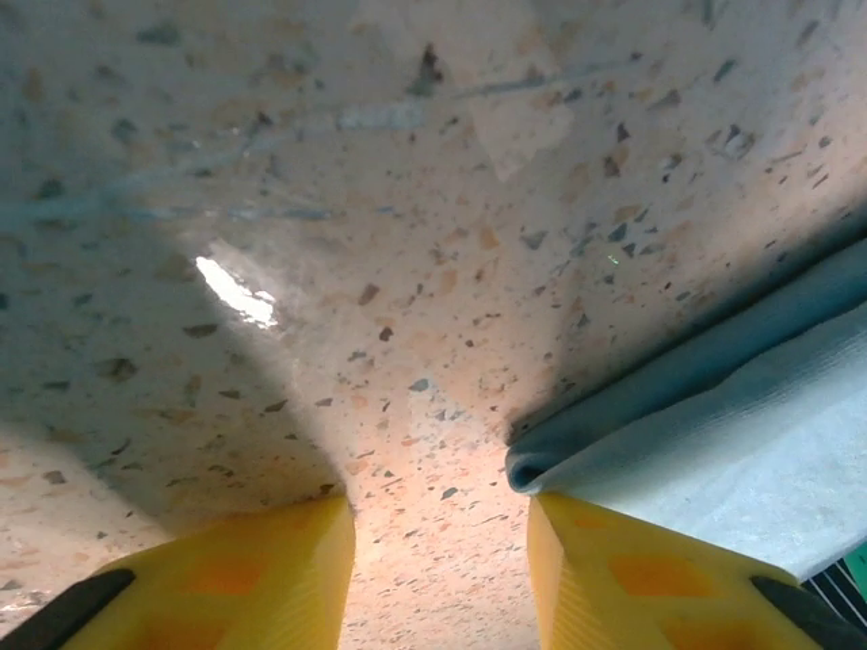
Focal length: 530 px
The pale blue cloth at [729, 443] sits five centimetres from the gripper's fingertips.
